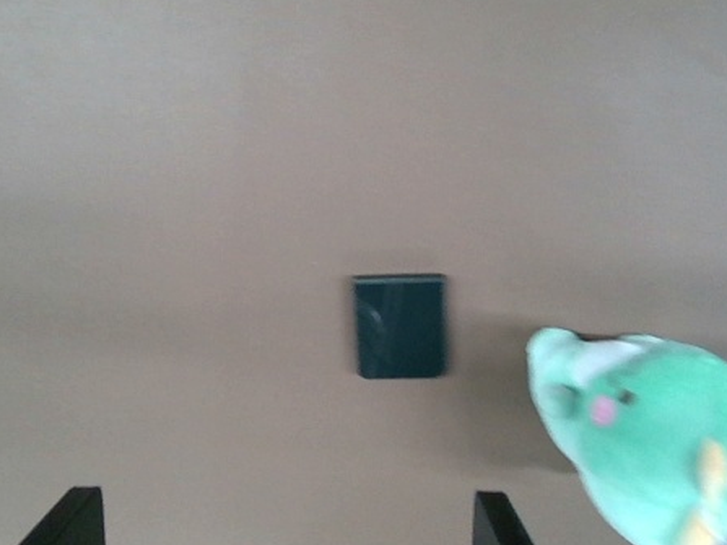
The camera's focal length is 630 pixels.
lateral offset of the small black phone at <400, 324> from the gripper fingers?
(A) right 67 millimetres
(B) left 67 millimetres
A
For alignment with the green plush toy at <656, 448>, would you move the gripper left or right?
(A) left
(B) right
B
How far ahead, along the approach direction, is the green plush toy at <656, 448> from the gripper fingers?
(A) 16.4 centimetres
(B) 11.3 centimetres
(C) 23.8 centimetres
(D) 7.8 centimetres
A
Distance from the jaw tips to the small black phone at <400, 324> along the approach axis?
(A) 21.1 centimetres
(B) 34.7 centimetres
B
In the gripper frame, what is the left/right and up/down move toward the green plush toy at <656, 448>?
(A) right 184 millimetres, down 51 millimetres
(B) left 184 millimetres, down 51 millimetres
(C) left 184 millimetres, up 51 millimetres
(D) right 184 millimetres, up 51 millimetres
A
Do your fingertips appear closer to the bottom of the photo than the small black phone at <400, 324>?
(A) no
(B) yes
B
